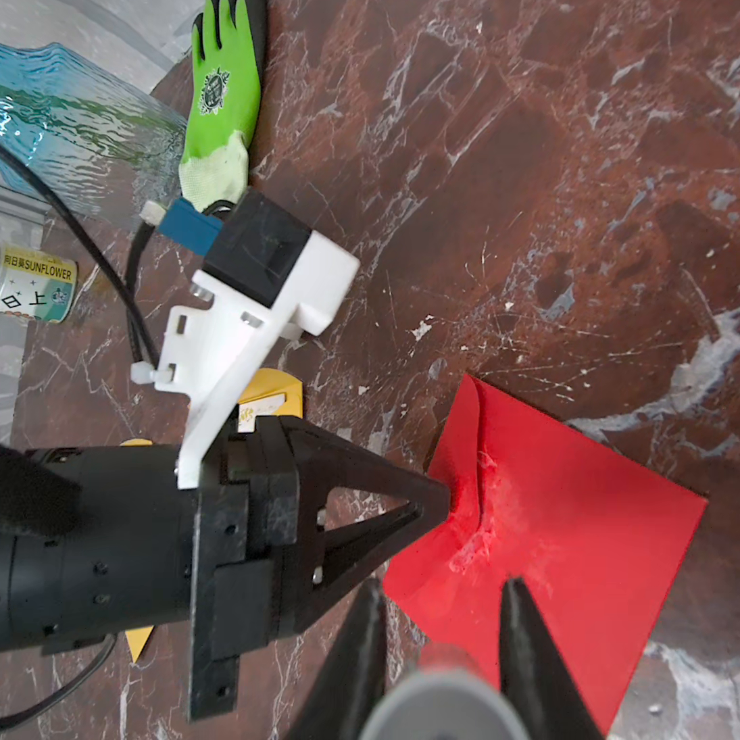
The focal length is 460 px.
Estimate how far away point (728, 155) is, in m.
0.18
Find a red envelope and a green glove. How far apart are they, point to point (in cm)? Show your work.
Red envelope: at (565, 515), depth ≈ 18.7 cm
Green glove: at (227, 26), depth ≈ 41.2 cm
Difference across the image ≈ 40.9 cm
Depth difference = 41.2 - 18.7 = 22.5 cm
Total distance = √(difference across the image² + depth difference²) = √(40.9² + 22.5²) = 46.7 cm
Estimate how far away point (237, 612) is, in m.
0.13
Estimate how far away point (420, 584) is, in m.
0.21
